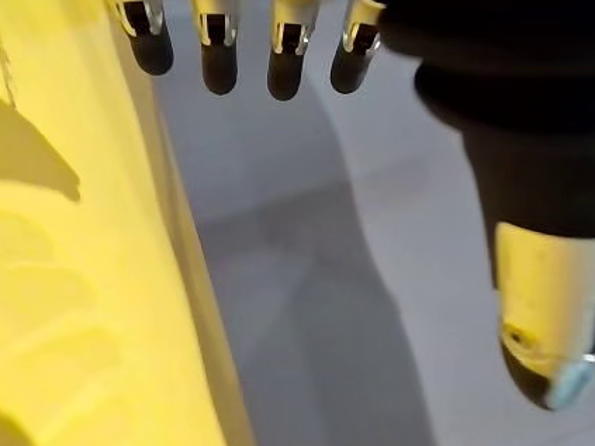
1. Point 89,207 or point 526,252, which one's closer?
point 526,252
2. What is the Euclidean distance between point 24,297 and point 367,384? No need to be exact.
670 mm
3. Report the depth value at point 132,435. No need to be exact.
154 mm
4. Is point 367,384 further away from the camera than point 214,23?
yep
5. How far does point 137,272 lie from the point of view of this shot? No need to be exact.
210 mm
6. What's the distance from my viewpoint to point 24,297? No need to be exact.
114 mm
